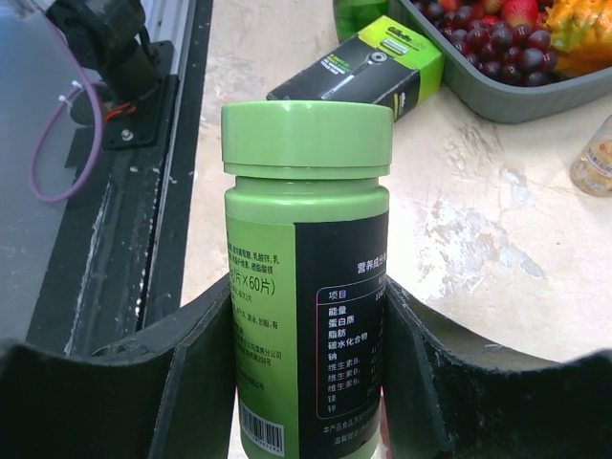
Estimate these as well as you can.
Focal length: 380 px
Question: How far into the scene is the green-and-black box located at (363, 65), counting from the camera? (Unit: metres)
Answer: 0.410 m

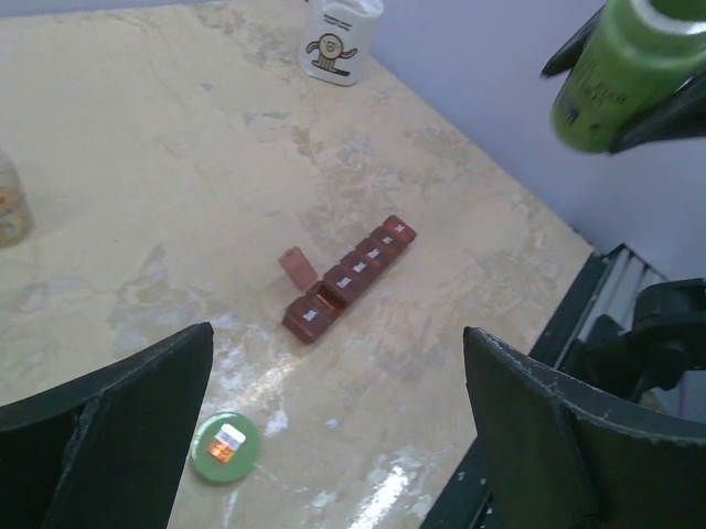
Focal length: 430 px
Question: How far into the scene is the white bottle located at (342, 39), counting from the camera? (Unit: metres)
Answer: 0.615 m

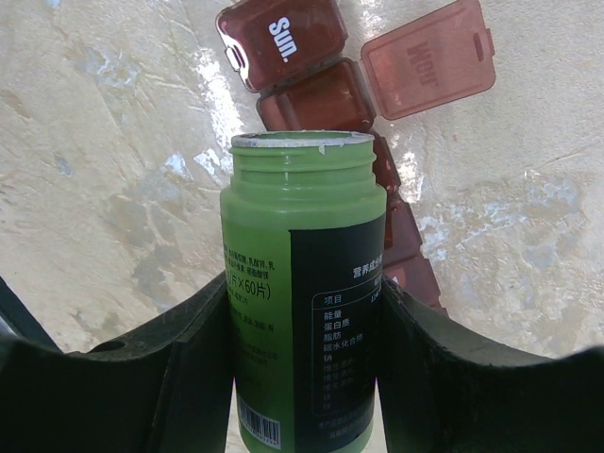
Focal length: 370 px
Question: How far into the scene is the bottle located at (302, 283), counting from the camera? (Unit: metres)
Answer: 0.094 m

